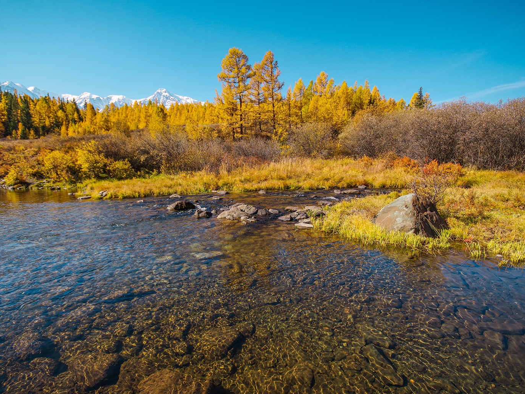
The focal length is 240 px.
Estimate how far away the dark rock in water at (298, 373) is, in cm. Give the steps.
Edges: (283, 376), (313, 376)
Real span: about 36.5 cm
Span in pixels = 313 - 283 = 30 px
Depth = focal length * real span / span in pixels = 240 * 36.5 / 30 = 292.0 cm
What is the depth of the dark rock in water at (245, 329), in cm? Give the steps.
Edges: (235, 327), (254, 327)
Real span: about 29.8 cm
Span in pixels = 254 - 235 = 19 px
Depth = focal length * real span / span in pixels = 240 * 29.8 / 19 = 376.4 cm
